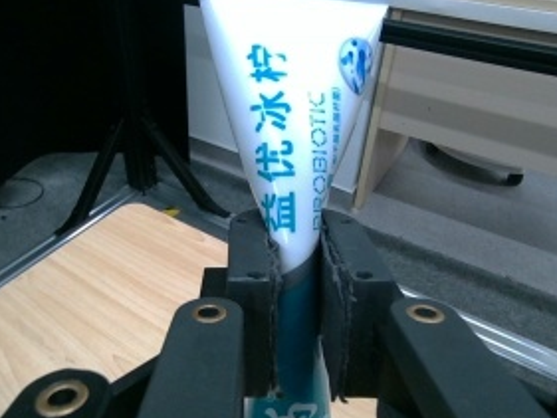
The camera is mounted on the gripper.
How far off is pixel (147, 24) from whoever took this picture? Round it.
53 in.
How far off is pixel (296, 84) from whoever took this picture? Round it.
3 in.
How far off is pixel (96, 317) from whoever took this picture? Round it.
16 in.
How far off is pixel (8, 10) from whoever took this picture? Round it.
47 in.
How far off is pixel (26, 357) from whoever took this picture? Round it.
15 in.
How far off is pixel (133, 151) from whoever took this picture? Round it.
58 in.
